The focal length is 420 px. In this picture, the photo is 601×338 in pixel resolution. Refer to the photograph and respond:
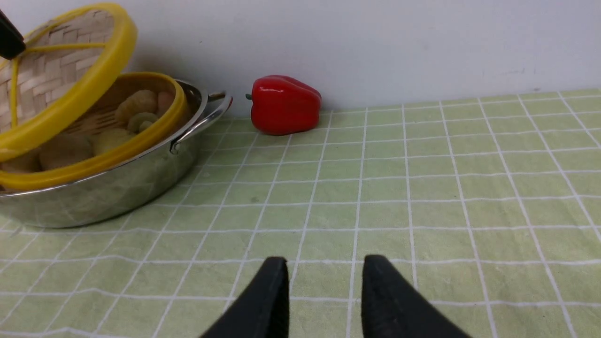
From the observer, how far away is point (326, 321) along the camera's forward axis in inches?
11.59

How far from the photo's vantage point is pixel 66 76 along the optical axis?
40.8 cm

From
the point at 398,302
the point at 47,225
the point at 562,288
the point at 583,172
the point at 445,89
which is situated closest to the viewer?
the point at 398,302

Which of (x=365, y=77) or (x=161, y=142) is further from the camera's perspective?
(x=365, y=77)

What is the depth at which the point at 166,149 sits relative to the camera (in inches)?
16.32

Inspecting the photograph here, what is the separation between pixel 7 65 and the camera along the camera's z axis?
1.392 feet

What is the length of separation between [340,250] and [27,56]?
365mm

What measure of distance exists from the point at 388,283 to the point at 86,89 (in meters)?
0.334

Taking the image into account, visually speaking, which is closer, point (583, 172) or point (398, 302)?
point (398, 302)

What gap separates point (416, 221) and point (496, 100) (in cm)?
25.1

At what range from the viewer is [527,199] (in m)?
0.367

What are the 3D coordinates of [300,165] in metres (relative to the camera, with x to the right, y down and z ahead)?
(-0.010, -0.013, 0.470)

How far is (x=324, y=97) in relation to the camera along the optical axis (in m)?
0.567

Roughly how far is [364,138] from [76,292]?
326mm

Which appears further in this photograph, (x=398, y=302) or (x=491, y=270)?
(x=491, y=270)

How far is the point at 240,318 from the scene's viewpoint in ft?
0.275

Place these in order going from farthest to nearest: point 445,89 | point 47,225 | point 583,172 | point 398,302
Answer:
1. point 445,89
2. point 47,225
3. point 583,172
4. point 398,302

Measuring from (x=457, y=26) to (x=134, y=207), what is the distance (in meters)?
0.408

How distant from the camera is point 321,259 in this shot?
0.344m

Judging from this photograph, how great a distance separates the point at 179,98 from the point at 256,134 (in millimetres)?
113

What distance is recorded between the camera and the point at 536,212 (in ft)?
1.156

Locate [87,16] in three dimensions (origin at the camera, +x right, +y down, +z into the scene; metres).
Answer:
(-0.224, -0.162, 0.432)

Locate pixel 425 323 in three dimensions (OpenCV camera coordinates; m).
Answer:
(0.022, 0.028, 0.080)
